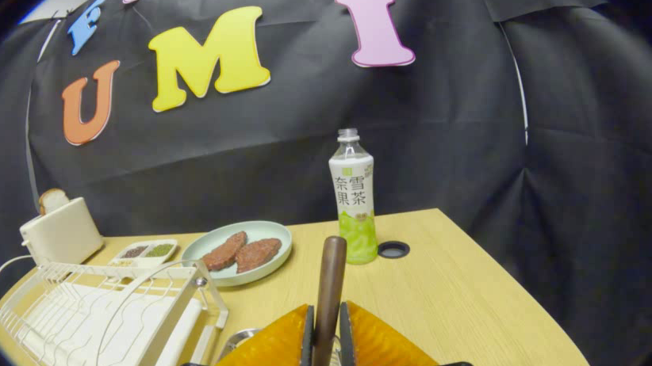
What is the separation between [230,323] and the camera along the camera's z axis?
0.243m

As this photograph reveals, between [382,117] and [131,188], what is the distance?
0.748 metres

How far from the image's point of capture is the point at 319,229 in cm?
51.9

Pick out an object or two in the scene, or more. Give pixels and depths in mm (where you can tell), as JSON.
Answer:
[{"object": "white wire dish rack", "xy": [108, 318]}, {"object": "tea bottle", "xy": [354, 200], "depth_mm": 332}, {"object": "small divided tray", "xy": [147, 252], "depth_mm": 434}, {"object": "white toaster", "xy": [62, 231]}, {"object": "pale green plate", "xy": [270, 231], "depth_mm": 489}, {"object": "wooden table", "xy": [449, 303], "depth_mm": 233}]

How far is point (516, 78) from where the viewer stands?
56.1cm

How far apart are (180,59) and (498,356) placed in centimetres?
89.3

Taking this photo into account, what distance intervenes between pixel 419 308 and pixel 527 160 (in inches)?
27.26

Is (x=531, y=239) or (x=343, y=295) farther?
(x=531, y=239)

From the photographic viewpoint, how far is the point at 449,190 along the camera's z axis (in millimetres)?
647

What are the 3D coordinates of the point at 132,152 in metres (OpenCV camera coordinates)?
(-0.564, -0.121, 0.582)

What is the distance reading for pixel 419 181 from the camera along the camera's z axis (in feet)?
2.097

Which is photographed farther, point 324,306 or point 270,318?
point 270,318

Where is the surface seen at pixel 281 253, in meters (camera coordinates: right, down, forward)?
(-0.075, 0.133, 0.407)

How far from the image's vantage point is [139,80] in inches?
20.99

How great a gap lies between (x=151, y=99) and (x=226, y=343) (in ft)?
2.304

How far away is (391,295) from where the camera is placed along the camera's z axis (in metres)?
0.272

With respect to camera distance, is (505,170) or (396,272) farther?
(505,170)

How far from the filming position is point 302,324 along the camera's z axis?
0.112m
